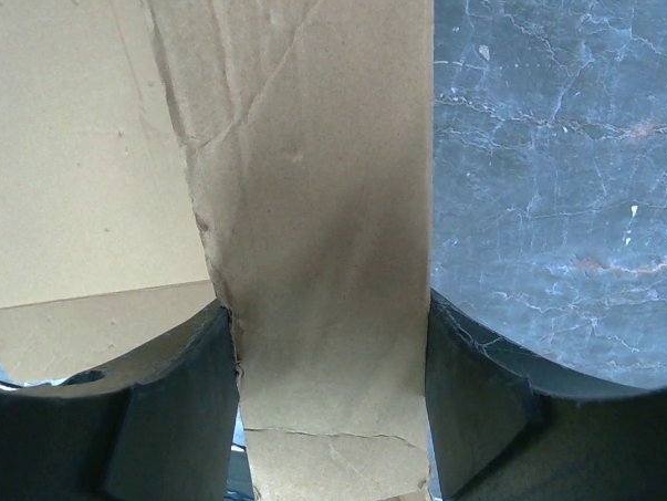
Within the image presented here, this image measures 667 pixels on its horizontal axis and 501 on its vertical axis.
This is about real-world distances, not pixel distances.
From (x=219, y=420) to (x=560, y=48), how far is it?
0.273m

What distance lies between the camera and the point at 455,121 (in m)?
0.269

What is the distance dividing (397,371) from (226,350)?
5.0 centimetres

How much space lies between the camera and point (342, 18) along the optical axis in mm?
89

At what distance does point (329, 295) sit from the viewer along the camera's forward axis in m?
0.116

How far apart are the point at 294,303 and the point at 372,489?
74mm

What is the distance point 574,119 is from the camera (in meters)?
0.272

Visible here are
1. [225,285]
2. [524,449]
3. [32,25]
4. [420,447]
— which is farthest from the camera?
[32,25]

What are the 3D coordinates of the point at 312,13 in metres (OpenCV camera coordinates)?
(-0.004, -0.049, 0.088)

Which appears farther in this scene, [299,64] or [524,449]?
[299,64]

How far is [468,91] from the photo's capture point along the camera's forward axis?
0.261 m

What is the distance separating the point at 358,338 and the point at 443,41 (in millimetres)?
202

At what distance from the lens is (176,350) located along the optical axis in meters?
0.091

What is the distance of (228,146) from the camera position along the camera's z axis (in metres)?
0.099

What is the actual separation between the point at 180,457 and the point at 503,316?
306 mm

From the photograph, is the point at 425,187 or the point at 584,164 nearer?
the point at 425,187

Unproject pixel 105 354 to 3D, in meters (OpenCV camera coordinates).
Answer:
(-0.169, 0.077, 0.321)

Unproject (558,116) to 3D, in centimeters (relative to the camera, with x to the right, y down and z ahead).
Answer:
(14.3, -8.5, 27.1)

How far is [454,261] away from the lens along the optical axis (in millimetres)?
313

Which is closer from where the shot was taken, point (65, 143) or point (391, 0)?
point (391, 0)

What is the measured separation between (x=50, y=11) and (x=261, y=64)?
0.214 metres

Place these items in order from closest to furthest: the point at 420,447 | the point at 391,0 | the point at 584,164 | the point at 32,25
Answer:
the point at 391,0 → the point at 420,447 → the point at 32,25 → the point at 584,164

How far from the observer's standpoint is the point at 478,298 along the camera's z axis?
0.329 metres
